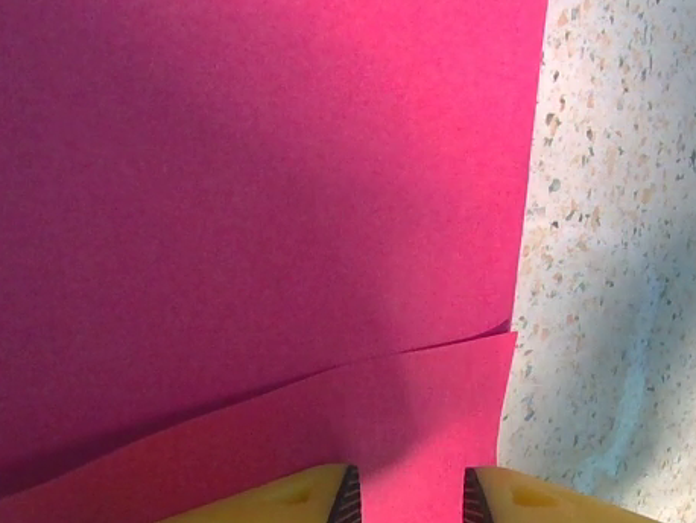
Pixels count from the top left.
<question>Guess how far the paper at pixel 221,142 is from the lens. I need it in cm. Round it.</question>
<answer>7 centimetres</answer>
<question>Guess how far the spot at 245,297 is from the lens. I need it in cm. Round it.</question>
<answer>8 centimetres</answer>
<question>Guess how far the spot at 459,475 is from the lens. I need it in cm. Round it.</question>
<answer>11 centimetres</answer>
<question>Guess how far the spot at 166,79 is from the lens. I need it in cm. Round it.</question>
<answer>7 centimetres</answer>
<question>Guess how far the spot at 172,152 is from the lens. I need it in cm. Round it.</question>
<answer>7 centimetres</answer>
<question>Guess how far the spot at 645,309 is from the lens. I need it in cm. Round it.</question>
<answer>15 centimetres</answer>
